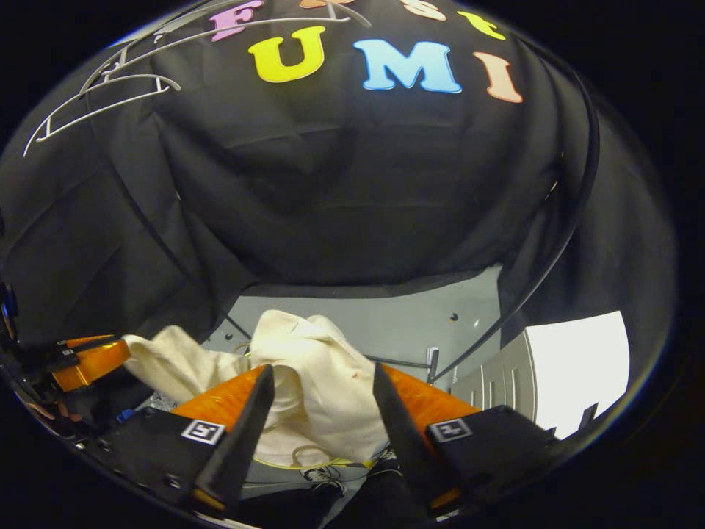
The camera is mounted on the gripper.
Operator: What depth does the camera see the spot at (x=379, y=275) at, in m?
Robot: 1.260 m
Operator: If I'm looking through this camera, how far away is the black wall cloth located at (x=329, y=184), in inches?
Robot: 32.9 in
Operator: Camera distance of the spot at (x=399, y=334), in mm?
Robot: 1075 mm
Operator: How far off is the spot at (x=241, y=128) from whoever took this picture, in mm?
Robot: 630 mm
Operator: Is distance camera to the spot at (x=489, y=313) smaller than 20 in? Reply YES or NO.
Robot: NO
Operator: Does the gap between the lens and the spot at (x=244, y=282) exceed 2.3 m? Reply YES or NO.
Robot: NO
